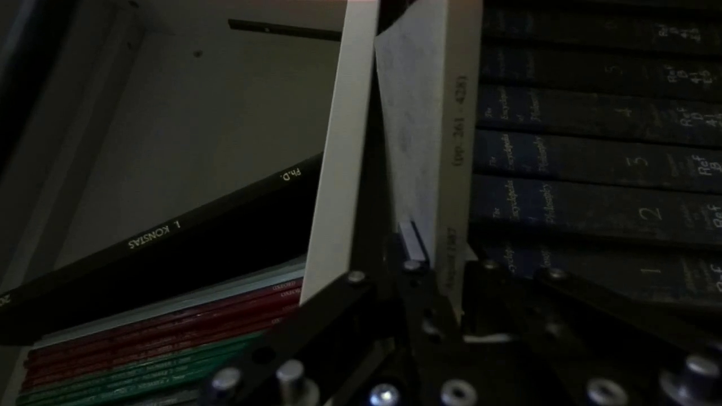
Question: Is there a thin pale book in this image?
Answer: yep

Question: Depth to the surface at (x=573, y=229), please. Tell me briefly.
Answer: The depth of the surface at (x=573, y=229) is 12.2 inches.

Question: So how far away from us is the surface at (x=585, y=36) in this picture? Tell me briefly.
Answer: The scene depth at the surface at (x=585, y=36) is 15.4 inches.

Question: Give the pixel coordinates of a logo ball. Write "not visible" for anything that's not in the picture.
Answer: not visible

